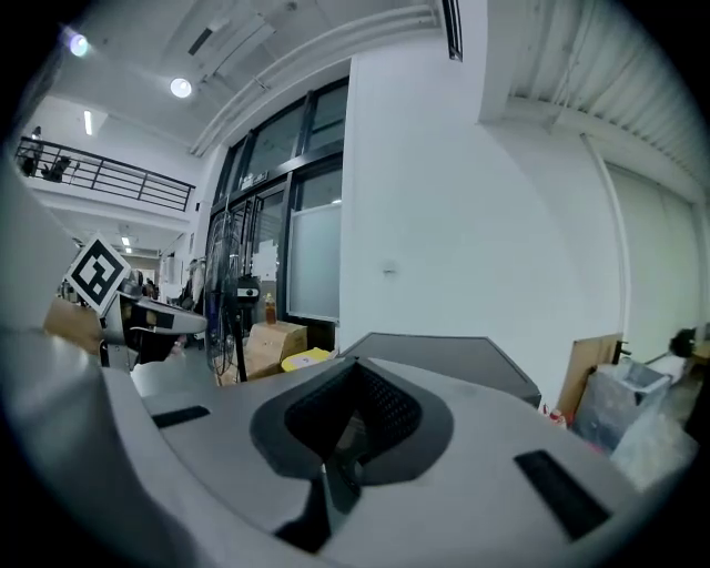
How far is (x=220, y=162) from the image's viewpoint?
3.074 m

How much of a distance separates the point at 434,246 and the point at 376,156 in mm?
888

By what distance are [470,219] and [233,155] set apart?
5.380 metres

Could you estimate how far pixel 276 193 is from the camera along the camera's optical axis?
2157 mm

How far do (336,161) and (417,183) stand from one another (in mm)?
1233

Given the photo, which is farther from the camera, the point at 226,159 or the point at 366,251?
the point at 226,159

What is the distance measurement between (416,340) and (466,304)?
45.6cm

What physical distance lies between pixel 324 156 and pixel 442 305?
6.637ft

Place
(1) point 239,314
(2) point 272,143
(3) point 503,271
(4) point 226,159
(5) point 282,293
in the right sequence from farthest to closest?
1. (4) point 226,159
2. (2) point 272,143
3. (5) point 282,293
4. (3) point 503,271
5. (1) point 239,314

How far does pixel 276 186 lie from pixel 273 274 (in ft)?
4.254

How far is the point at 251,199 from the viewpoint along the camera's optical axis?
2.372 meters

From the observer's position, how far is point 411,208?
3.619ft

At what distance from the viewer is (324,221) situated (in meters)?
1.825

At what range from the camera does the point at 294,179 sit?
2.020 meters

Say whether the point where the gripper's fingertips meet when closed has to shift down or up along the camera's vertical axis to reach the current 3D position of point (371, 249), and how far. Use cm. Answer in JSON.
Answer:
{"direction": "up", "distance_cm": 25.6}

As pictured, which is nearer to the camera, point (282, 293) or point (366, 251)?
point (366, 251)

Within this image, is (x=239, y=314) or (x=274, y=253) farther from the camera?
(x=274, y=253)

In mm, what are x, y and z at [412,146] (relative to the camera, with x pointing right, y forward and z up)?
(433, 1101, 1032)

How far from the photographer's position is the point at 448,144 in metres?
0.991

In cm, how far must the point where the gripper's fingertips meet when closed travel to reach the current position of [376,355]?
55.7

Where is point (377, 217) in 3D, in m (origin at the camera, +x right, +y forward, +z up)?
(0.149, 1.194, 0.435)

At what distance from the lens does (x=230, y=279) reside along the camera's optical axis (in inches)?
27.34

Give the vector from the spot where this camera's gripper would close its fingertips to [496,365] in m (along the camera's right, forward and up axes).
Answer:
(0.459, 0.308, -0.236)

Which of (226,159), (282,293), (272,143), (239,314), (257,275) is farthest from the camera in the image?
(226,159)

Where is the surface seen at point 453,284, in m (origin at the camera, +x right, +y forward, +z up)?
(0.609, 0.983, -0.049)

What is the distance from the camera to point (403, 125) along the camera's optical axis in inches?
44.34

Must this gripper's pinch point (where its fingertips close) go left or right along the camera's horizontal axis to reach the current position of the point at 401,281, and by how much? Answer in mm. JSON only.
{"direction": "right", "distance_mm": 302}
